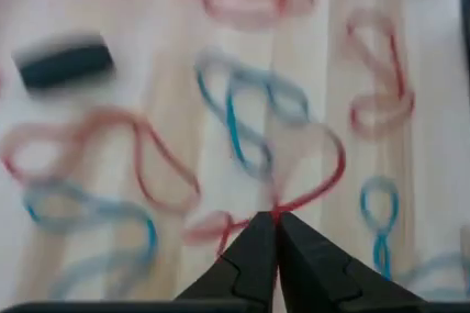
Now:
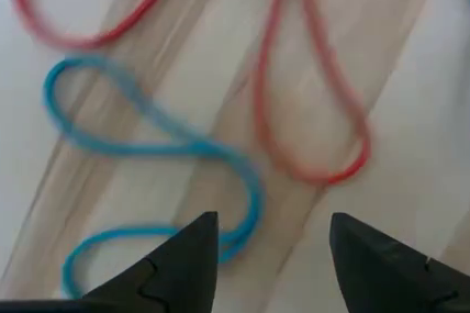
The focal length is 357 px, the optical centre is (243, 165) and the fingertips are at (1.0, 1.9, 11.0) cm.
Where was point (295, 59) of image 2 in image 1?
[154, 159]
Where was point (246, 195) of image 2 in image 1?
[146, 228]
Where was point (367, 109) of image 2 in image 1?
[193, 172]
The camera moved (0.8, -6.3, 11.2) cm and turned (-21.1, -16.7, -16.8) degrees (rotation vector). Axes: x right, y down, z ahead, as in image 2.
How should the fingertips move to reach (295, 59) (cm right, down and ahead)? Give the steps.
In image 1: (154, 159)
Lens distortion: small
With the camera's turn undone = (154, 159) rotated by (21.1, 16.7, 16.8) degrees = (283, 11)
Disparity in y = 11 - 59 = -48 px
Pixels from centre = 11 - 165 = -154 px
Depth = (focal length · move down - pixels from centre · move ahead) / disparity = (357 · (-6.3) - (-154) · 11.2) / (-48) = (-2249.1 - (-1724.8)) / (-48) = -524.3 / (-48) = 10.9 cm
Right of the camera = (x - centre x) · depth / focal length = (295 - 243) · 10.9 / 357 = 1.6 cm
Down from the camera = (y - centre y) · depth / focal length = (59 - 165) · 10.9 / 357 = -3.2 cm
From the fingertips = (right, down, depth) - fingertips = (1.6, -3.2, 10.9) - (1.0, 1.9, 11.0) = (0.6, -5.1, -0.1) cm
If I closed now, would that point be between the fingertips? no
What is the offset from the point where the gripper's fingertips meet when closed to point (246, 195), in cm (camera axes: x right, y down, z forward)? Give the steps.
In image 1: (146, 228)
Lens distortion: small
With the camera's turn undone = (146, 228) rotated by (21.1, 16.7, 16.8) degrees = (257, 81)
Disparity in y = 81 - 195 = -114 px
Pixels from centre = 81 - 165 = -84 px
Depth = (focal length · move down - pixels from centre · move ahead) / disparity = (357 · (-6.3) - (-84) · 11.2) / (-114) = (-2249.1 - (-940.8)) / (-114) = -1308.3 / (-114) = 11.5 cm
Right of the camera = (x - centre x) · depth / focal length = (246 - 243) · 11.5 / 357 = 0.1 cm
Down from the camera = (y - centre y) · depth / focal length = (195 - 165) · 11.5 / 357 = 1.0 cm
From the fingertips = (right, down, depth) - fingertips = (0.1, 1.0, 11.5) - (1.0, 1.9, 11.0) = (-0.9, -0.9, 0.5) cm
If I closed now, would that point be between the fingertips? maybe
